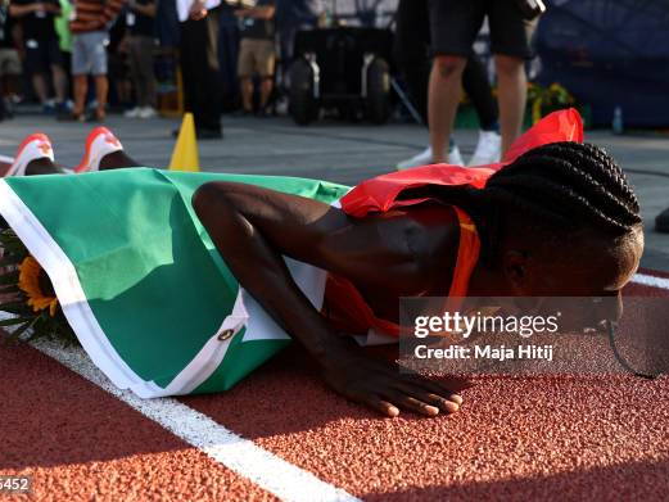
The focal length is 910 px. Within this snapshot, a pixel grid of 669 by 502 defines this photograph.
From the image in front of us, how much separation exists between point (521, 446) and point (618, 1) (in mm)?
7902

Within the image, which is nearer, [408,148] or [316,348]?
[316,348]

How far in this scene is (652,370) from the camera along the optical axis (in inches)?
87.2

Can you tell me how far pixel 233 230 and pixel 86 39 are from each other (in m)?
9.43

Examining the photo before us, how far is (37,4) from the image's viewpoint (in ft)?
41.3

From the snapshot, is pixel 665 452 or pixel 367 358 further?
pixel 367 358

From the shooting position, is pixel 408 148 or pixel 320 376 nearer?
pixel 320 376

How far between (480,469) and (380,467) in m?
0.18

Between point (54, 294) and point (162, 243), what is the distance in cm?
31

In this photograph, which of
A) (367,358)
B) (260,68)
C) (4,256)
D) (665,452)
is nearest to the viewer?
(665,452)

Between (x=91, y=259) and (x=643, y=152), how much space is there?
585 centimetres

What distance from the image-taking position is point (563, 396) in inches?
81.2

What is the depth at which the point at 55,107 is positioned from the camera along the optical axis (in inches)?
553

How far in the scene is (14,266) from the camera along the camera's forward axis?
2417 millimetres

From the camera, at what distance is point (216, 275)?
2.25 meters

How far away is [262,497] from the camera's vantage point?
1540mm

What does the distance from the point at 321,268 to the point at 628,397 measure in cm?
75

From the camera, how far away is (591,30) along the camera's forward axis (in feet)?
29.6

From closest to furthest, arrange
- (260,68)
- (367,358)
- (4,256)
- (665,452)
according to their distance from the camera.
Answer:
(665,452)
(367,358)
(4,256)
(260,68)

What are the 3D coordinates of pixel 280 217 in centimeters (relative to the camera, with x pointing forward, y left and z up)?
(202, 12, 7)

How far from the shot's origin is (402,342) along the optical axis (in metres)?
2.27

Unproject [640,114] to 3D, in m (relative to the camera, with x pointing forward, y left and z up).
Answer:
(8.96, -2.99, 1.33)

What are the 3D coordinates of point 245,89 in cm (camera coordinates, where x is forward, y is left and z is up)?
(1252, 122, 222)
